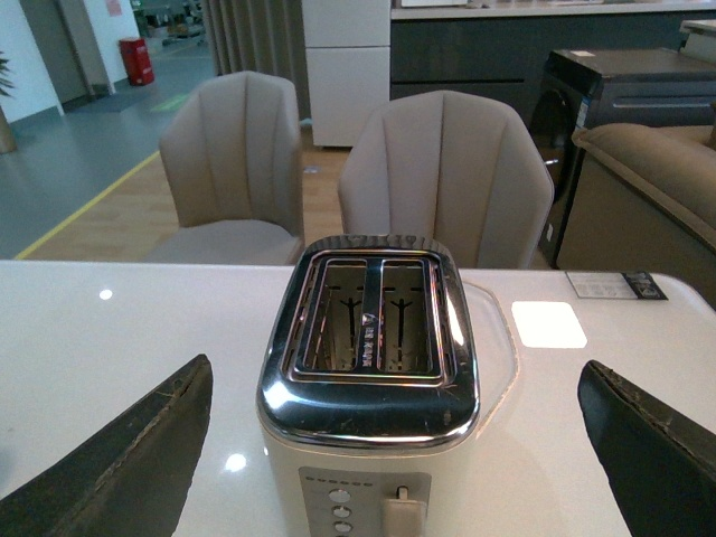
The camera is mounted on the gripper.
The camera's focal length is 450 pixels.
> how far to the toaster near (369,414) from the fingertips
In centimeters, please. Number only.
19.2
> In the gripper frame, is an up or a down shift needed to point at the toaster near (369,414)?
down
